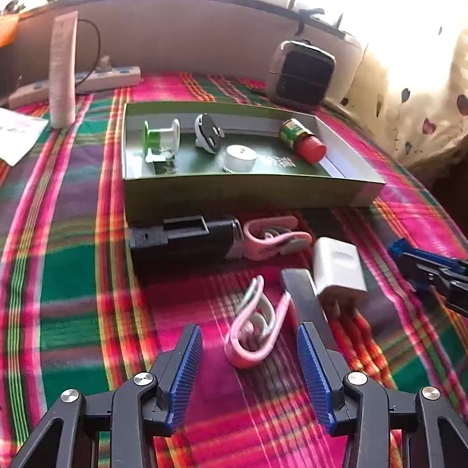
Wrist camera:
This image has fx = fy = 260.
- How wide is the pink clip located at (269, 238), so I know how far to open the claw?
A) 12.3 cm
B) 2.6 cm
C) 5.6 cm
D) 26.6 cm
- B
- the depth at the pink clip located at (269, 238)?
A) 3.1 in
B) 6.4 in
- B
